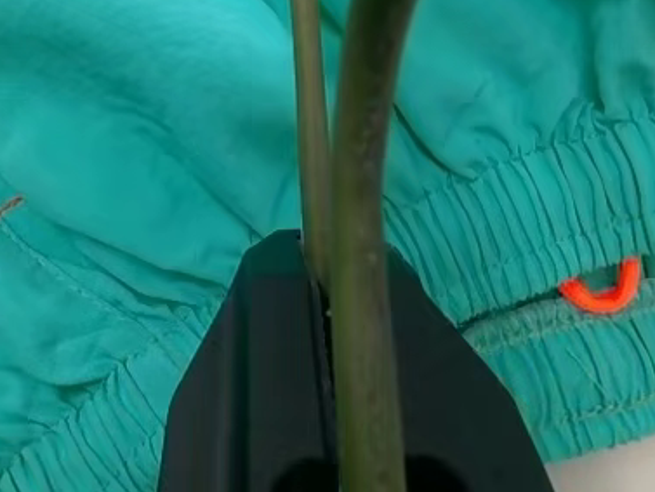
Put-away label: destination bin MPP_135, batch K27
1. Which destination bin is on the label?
The destination bin is MPP_135.
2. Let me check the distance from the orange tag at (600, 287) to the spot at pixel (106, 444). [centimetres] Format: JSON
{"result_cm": 8.4}
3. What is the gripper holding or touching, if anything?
It doesn't clearly hold anything, and whether it touches the teal item behind it is hard to tell.
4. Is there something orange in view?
Yes, there is.
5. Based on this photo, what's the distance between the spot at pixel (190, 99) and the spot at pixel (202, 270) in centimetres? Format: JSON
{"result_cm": 2.7}
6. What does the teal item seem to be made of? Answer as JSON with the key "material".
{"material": "fabric"}
